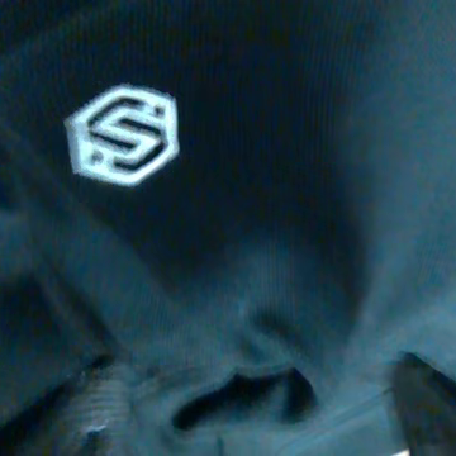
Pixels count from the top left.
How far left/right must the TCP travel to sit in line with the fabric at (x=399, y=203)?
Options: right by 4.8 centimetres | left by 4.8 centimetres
right by 4.8 centimetres

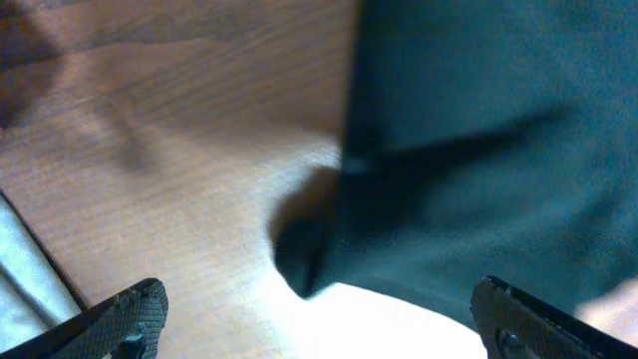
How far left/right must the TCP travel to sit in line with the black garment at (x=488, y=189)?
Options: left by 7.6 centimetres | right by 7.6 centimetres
right by 7.6 centimetres

